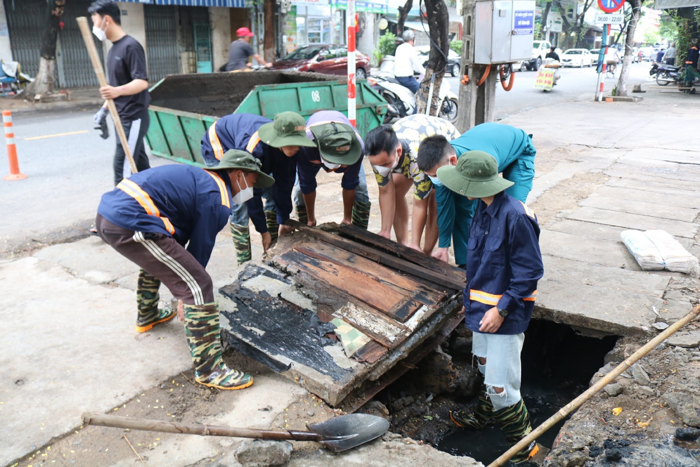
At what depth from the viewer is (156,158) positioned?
889 centimetres

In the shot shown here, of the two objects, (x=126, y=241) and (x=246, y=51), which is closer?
(x=126, y=241)

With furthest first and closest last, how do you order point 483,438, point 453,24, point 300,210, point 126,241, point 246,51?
point 453,24, point 246,51, point 300,210, point 483,438, point 126,241

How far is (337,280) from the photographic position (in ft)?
12.6

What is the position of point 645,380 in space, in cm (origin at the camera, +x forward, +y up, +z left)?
(331, -88, -176)

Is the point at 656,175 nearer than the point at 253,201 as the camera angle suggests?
No

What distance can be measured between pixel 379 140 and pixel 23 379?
2.69 metres

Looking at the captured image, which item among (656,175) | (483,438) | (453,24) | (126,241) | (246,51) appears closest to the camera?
(126,241)

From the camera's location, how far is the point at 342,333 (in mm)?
3383

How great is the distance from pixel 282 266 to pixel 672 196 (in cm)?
510

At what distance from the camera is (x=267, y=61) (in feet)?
58.3

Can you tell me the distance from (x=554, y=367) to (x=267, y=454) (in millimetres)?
3011

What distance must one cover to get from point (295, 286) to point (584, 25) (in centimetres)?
5715

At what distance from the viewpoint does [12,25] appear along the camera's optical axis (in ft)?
55.4

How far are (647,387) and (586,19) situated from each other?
61.2m

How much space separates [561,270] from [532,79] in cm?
2189

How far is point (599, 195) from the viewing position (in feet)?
22.1

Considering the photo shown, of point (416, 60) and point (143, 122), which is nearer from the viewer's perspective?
point (143, 122)

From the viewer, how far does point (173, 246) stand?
9.76 feet

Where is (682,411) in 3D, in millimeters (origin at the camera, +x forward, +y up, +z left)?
(2889, -926, -1727)

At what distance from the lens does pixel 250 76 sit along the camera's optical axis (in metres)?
9.80

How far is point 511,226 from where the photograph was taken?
9.42ft

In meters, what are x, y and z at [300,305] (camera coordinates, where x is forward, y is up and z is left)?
(3.64, -0.47, 0.33)
